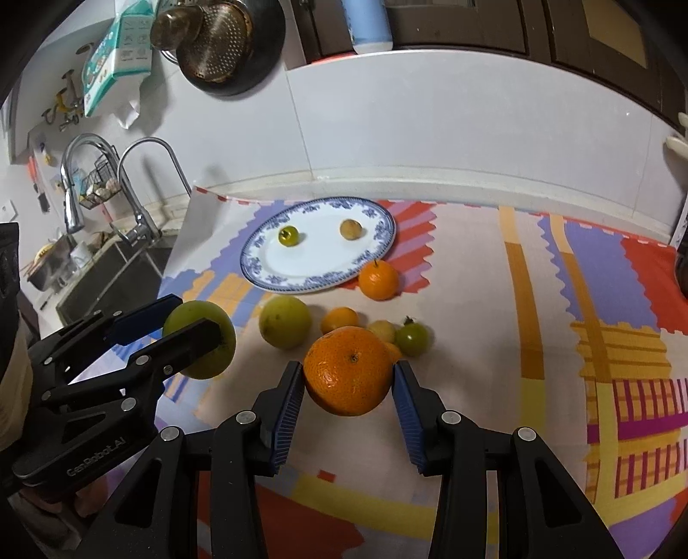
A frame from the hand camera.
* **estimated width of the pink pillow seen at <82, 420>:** Not in the image
* **the green tomato seen at <413, 337> measured width:** 3.1 cm
* **mandarin (x, y):** <378, 279>
